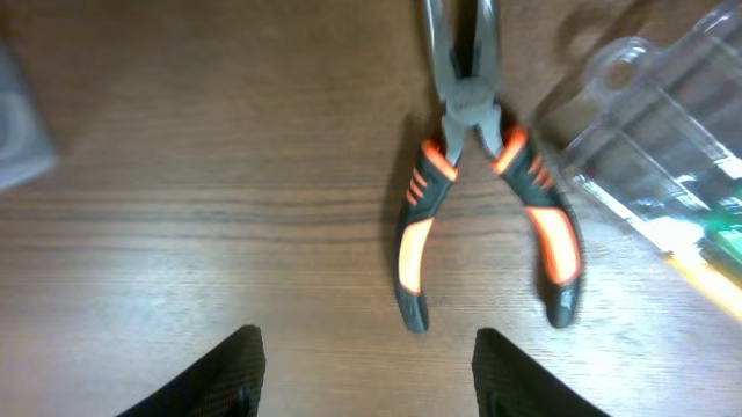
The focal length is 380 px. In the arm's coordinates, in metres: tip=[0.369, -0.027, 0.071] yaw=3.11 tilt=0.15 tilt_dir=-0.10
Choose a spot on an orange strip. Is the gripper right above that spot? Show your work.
Orange strip: pixel (419, 229)
Spot straight below the gripper: (395, 218)
Gap right in the picture ≈ 0.011 m
Gap up in the picture ≈ -0.003 m
Picture right, in the arm's axes = (cos(yaw), sin(yaw)) = (cos(3.11), sin(3.11)) = (-1.000, 0.032)
Picture up, in the arm's axes = (-sin(yaw), cos(yaw)) = (-0.032, -1.000)
Move = gap right × picture right + gap up × picture up = 0.011 × (-1.000, 0.032) + (-0.003) × (-0.032, -1.000) = (-0.011, 0.003) m
New position = tip + move = (0.369, -0.027) + (-0.011, 0.003) = (0.358, -0.024) m
Length of the move = √((-0.011)² + 0.003²) = 0.011 m
Lined up (within 0.02 m)? 0.011 < 0.02, so yes
